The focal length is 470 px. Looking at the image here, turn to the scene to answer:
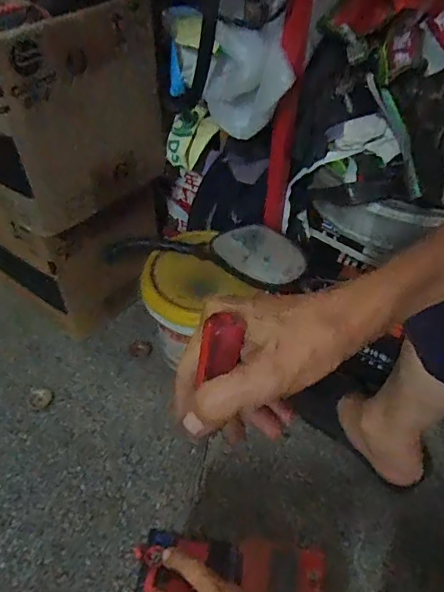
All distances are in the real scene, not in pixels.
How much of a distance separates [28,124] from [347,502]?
587 mm

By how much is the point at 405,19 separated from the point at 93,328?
0.628 metres

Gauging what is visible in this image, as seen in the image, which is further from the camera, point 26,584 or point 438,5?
point 438,5

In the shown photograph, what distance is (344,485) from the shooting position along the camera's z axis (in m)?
0.633

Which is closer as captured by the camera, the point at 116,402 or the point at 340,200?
the point at 340,200

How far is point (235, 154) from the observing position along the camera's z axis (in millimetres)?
627

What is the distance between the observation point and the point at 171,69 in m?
0.596

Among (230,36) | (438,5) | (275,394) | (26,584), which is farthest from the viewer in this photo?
(438,5)

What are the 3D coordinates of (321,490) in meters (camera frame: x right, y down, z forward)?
(0.130, 0.255, 0.622)

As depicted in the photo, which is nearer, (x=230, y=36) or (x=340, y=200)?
(x=230, y=36)

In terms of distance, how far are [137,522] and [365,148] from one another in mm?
547

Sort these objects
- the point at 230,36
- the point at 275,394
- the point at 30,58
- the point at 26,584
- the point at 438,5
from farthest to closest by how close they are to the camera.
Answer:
the point at 438,5 > the point at 26,584 > the point at 230,36 > the point at 30,58 > the point at 275,394

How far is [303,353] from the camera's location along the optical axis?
0.807ft

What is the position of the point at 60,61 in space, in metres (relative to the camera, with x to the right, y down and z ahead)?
(-0.159, -0.231, 0.467)

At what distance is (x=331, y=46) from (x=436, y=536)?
63.5cm

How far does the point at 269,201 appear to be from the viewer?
25.26 inches

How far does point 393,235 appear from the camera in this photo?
581 millimetres

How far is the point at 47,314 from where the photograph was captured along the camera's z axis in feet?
2.612

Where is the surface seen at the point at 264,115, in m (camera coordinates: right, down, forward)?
(0.047, -0.197, 0.518)

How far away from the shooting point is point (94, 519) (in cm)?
59.5

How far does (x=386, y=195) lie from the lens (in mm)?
560

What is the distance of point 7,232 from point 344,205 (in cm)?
45.6

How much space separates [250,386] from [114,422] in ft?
1.616
